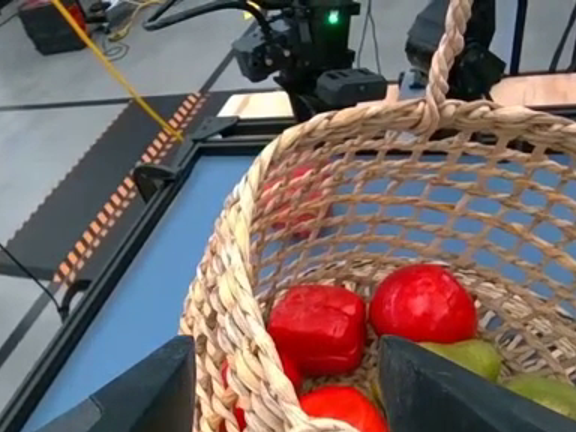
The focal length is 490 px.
I'm teleoperating. How do I nudge the gripper in its own frame to get to the green fruit at (555, 395) (millimetres)?
182 mm to the right, then 115 mm down, then 156 mm forward.
Please estimate how far the pepper at (318, 315) lies ahead of the gripper tips along its pointing axis. I need it in millimetres.
259 mm.
If I wanted my jaws lined up with the pepper at (318, 315), how far would I slide sideways (millimetres)?
51 mm to the right.
